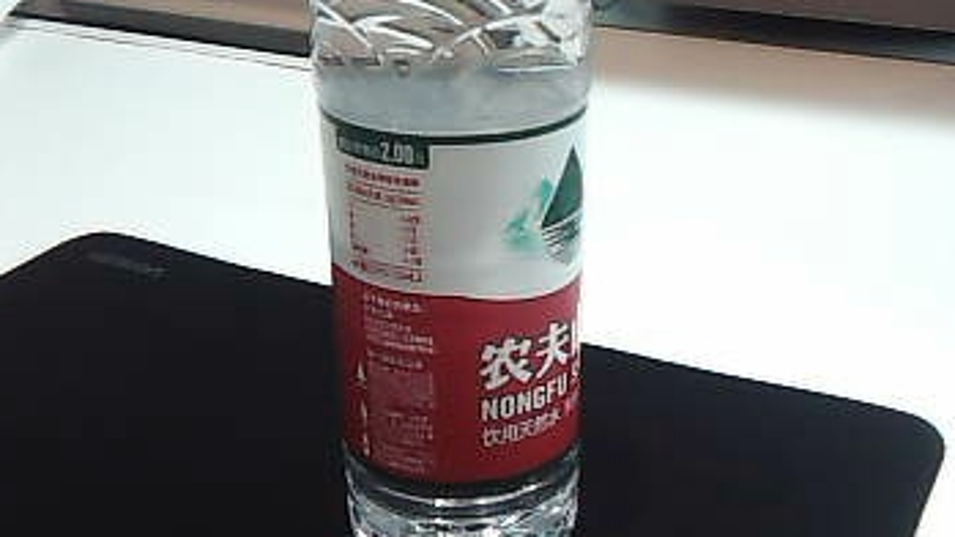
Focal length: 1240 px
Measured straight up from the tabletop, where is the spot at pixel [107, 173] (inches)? 0.0 in
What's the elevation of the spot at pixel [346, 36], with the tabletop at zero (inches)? 5.8 in
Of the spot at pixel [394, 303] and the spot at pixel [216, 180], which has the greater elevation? the spot at pixel [394, 303]
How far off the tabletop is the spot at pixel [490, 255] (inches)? 3.9 in
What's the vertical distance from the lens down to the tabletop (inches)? 8.7 in
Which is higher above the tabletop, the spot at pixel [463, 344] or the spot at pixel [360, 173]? the spot at pixel [360, 173]
